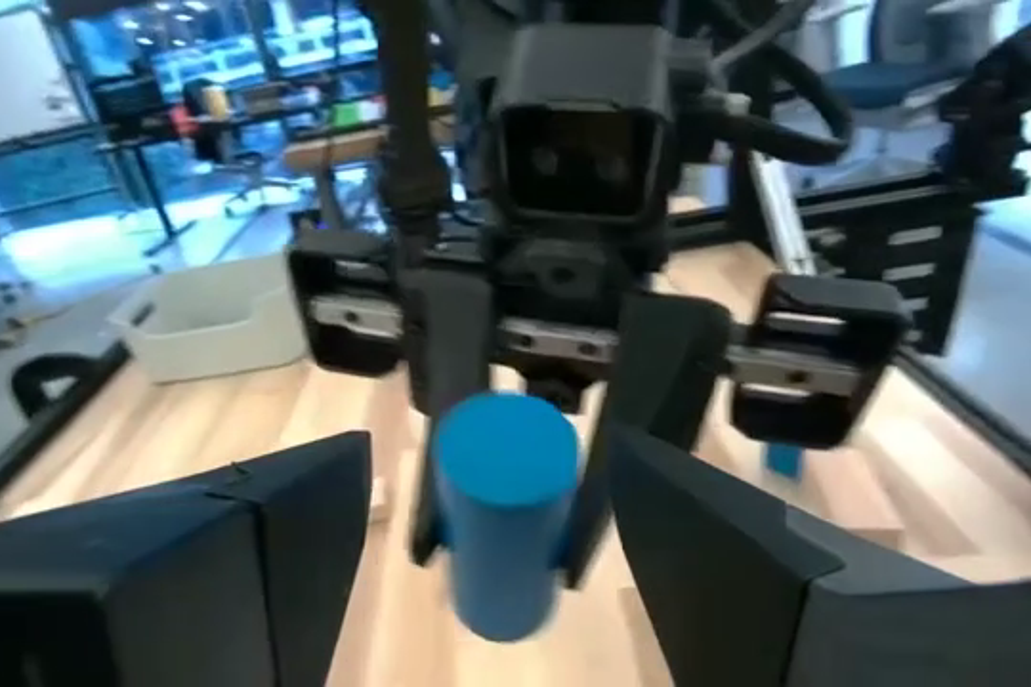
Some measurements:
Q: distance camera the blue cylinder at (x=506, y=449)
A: 12.4 cm
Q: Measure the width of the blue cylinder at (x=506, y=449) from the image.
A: 2.5 cm
